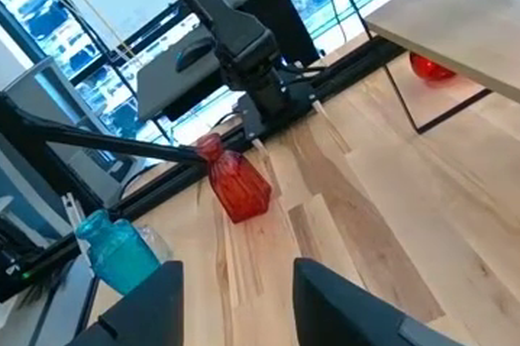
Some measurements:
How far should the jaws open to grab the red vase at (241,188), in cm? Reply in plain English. About 5.9 centimetres, judging by the image.
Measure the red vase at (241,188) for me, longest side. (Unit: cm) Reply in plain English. It measures roughly 11.8 centimetres.
